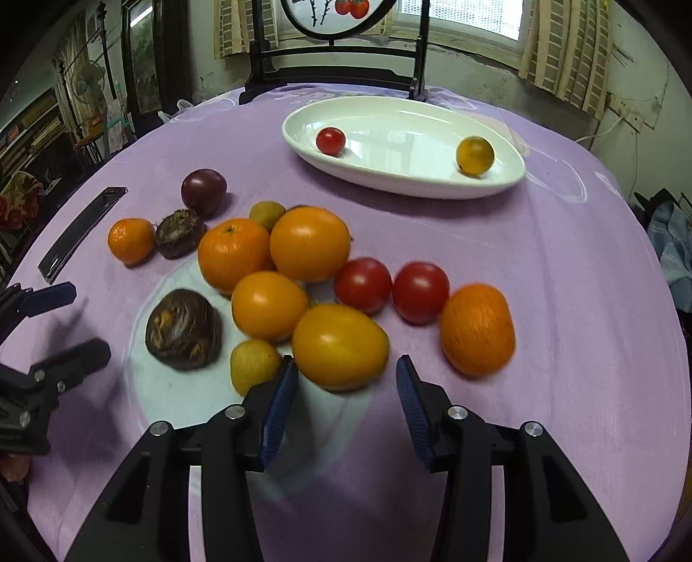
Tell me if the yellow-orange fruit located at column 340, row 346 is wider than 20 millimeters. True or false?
true
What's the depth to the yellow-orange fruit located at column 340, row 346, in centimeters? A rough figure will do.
around 10 centimeters
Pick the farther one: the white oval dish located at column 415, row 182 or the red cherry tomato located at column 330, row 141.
the red cherry tomato
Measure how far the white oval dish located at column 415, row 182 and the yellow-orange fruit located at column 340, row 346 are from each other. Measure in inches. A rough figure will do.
around 5 inches
